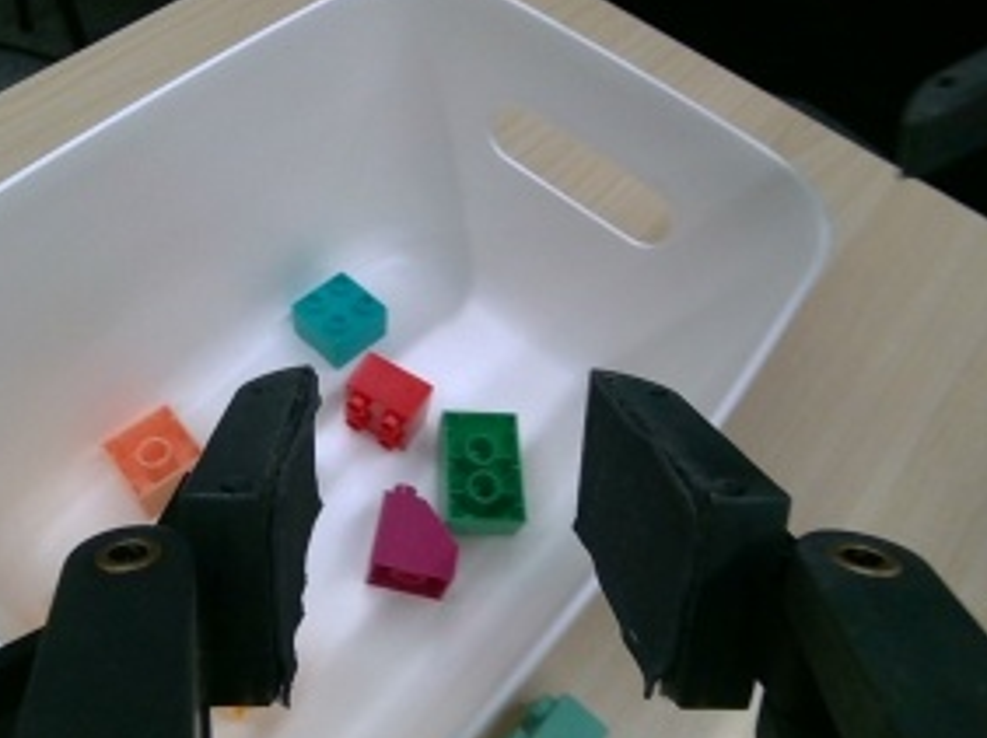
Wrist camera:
How wide should I open the fingers to get around the turquoise brick at pixel 341,316?
[A] 35mm
[B] 18mm
A
Give me the depth of the turquoise brick at pixel 341,316.
[A] 155mm
[B] 71mm
[C] 338mm
[D] 739mm
C
